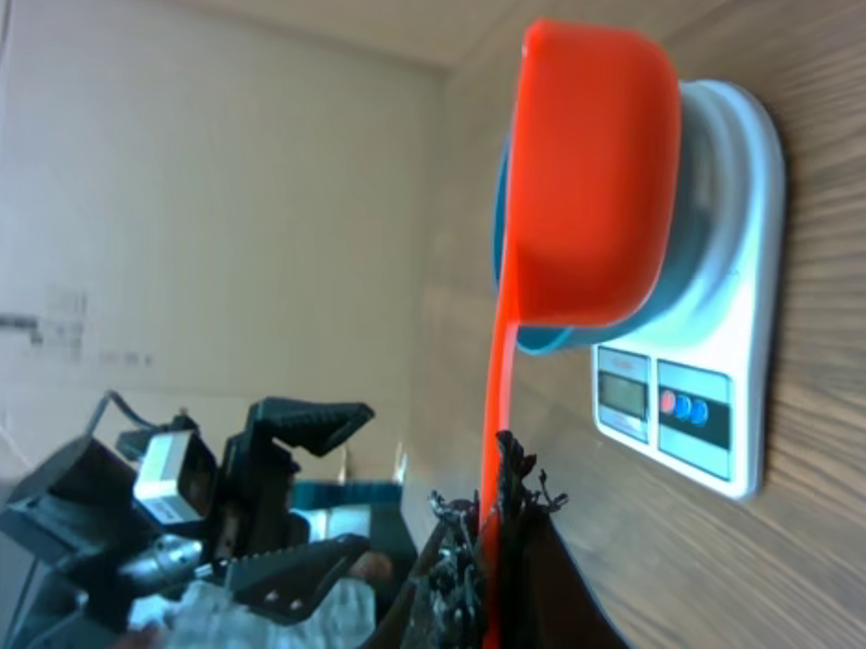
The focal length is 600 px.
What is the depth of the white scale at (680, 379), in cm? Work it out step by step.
True size ≈ 21.1 cm
Opposite edges: (671, 468), (705, 81)
Apparent size = √((705 - 671)² + (468 - 81)²) = 388 px
Distance from the camera = focal length · true size / apparent size = 600 · 21.1 / 388 = 32.6 cm
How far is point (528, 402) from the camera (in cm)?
58.6
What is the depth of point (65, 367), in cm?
91.6
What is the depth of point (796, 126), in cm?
29.7
